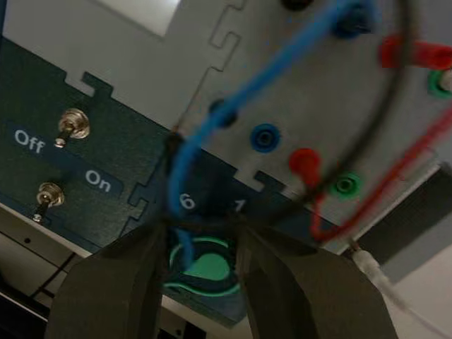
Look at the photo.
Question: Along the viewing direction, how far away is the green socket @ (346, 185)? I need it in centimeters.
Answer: 14.6 centimeters

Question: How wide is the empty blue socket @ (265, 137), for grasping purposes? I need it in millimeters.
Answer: 14 millimeters

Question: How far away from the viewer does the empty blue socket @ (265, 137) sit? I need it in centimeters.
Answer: 14.4 centimeters

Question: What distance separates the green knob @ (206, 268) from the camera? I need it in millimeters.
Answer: 161 millimeters

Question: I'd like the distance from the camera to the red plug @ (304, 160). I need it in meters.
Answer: 0.142 meters

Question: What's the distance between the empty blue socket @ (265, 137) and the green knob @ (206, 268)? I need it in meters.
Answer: 0.076 meters

